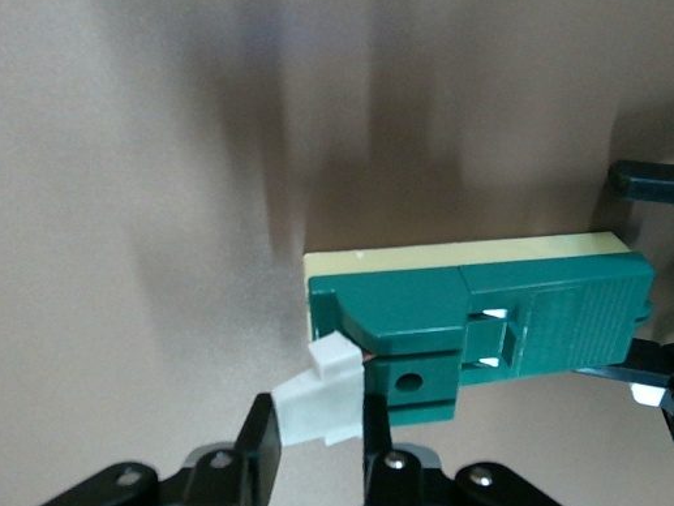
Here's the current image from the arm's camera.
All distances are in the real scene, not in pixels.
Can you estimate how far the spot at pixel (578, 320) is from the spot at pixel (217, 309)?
13.0 centimetres
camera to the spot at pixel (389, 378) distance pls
15.4 centimetres
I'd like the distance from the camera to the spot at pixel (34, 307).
18.2 centimetres
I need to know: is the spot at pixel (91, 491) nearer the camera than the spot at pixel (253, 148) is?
yes
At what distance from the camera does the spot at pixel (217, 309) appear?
19.0 centimetres
